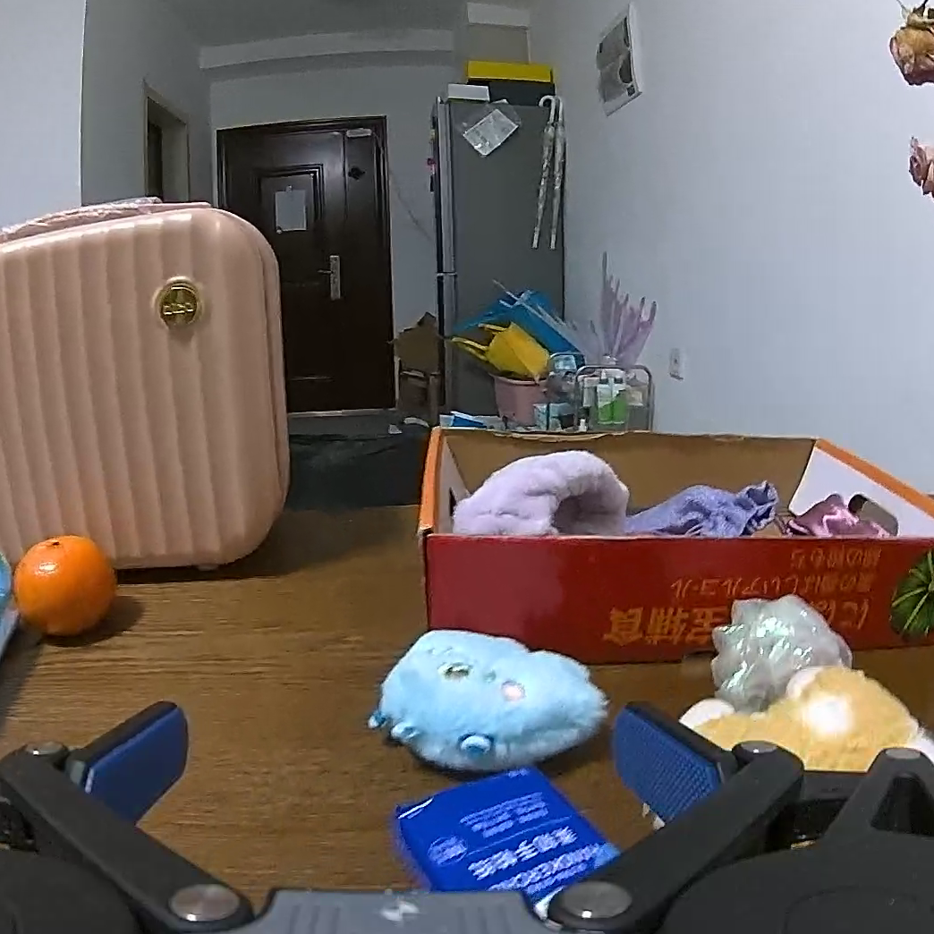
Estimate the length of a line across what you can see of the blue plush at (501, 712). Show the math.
Actual size ≈ 8.3 cm
Edge pixels: (386, 675), (588, 740)
Size in the image = √((588 - 386)² + (740 - 675)²) = 212 px
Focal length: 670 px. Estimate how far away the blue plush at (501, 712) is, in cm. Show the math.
Distance from the camera = focal length × actual size / size in the image = 670 × 8.3 / 212 = 26.2 cm
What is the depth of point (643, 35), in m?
1.52
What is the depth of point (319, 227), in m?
4.25
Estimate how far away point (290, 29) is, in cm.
329.6
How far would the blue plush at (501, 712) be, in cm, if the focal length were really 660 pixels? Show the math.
Distance from the camera = focal length × actual size / size in the image = 660 × 8.3 / 212 = 25.8 cm
